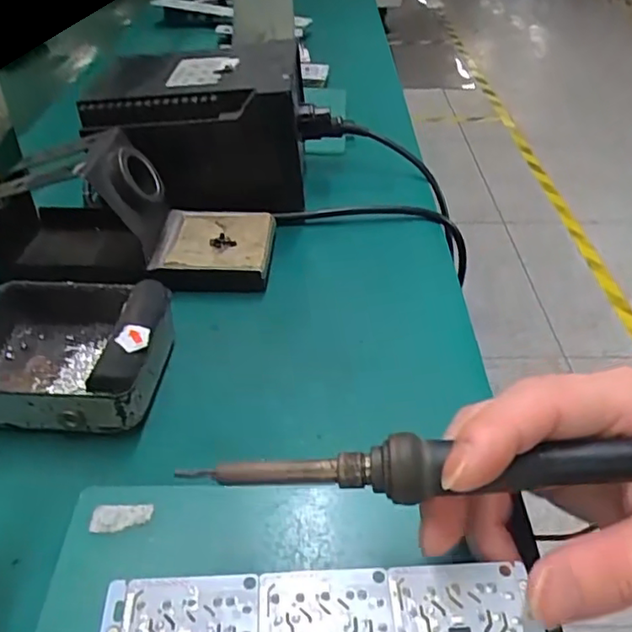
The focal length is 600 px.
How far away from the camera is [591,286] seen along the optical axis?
168.3cm

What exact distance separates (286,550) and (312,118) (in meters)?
0.31

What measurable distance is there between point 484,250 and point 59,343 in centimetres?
152.8

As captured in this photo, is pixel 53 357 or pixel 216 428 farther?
pixel 53 357

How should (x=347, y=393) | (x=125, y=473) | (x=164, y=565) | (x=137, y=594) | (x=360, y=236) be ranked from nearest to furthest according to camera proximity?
(x=137, y=594), (x=164, y=565), (x=125, y=473), (x=347, y=393), (x=360, y=236)

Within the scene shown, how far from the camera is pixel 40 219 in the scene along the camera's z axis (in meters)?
0.41

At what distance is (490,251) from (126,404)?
1573 mm

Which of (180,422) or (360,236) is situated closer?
(180,422)

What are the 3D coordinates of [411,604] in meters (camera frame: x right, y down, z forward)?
(0.030, 0.092, 0.192)

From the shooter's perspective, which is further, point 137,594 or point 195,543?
point 195,543

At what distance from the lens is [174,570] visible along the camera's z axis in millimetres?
221

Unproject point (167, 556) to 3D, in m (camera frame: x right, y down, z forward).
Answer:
(-0.055, 0.090, 0.224)

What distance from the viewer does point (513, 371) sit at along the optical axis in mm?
1382

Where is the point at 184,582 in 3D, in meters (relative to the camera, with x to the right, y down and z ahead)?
(-0.043, 0.087, 0.196)

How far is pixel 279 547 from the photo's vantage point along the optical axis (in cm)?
22.9

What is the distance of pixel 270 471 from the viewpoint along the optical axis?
0.20 m

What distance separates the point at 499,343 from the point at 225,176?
3.781ft

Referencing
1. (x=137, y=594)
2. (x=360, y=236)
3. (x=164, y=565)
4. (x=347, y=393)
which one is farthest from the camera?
(x=360, y=236)

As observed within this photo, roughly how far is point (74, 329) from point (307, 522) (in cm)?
17.6

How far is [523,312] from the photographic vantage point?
4.832 ft

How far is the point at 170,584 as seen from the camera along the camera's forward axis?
0.641ft

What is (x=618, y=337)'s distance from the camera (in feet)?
4.62

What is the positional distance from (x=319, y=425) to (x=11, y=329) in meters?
0.18
